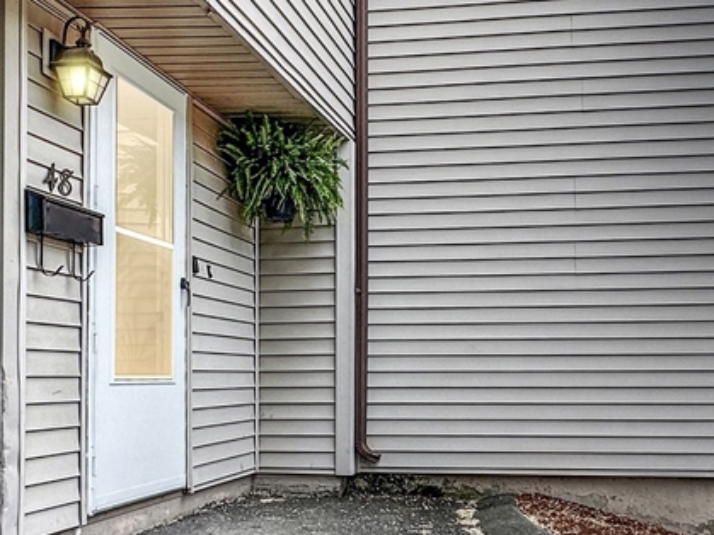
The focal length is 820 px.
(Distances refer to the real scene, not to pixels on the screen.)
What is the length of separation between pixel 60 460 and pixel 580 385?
10.1 feet

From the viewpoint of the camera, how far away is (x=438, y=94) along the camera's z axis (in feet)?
18.1

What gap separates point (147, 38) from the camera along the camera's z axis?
4.10m

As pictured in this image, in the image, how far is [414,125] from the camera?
5.54 meters

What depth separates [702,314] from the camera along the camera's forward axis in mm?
4958

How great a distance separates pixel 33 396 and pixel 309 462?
2.39m

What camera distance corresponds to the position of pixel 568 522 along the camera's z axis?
440 centimetres

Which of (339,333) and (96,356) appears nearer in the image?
(96,356)

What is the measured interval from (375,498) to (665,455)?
1846 millimetres

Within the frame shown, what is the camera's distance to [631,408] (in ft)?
16.4

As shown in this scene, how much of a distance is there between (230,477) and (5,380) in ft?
6.79

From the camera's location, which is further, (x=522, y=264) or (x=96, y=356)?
(x=522, y=264)

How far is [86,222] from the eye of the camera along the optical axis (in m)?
3.63

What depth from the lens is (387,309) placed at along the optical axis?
17.8ft

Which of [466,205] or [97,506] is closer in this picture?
[97,506]

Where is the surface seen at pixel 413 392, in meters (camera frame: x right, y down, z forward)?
(0.39, 0.83, 5.34)

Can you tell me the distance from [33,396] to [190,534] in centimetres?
110

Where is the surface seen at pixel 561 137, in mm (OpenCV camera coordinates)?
(1351, -845, 5296)

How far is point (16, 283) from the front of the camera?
10.9 ft

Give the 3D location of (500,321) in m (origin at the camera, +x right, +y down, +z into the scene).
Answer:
(0.95, 0.36, 5.26)

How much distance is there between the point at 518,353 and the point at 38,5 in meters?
3.28
